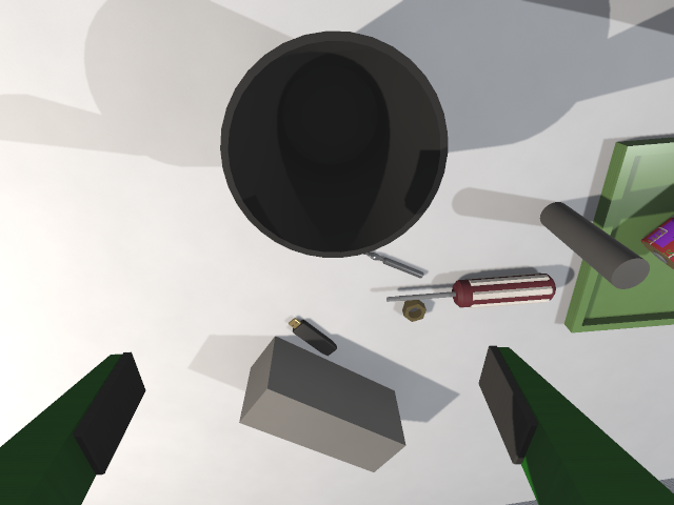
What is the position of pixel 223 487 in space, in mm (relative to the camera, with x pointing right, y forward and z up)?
(-127, 430, -264)

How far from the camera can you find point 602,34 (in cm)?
22.0

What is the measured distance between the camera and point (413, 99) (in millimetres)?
163

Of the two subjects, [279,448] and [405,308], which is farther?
[279,448]

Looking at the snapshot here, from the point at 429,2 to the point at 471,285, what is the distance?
0.606 ft

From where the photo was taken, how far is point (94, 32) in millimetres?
210

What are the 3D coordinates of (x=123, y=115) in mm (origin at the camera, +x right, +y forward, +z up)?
(-129, 232, 83)

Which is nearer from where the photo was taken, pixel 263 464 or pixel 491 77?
pixel 491 77

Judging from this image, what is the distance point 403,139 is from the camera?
193 millimetres

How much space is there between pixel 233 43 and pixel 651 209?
0.301 m

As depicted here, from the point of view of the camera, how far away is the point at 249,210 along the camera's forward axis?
0.164 metres

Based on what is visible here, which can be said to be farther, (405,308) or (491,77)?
(405,308)

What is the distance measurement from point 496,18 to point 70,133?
10.24 inches

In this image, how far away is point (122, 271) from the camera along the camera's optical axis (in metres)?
0.286

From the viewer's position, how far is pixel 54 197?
0.838 ft

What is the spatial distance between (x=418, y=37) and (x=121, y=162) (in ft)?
0.647

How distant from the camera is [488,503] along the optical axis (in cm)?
46.7
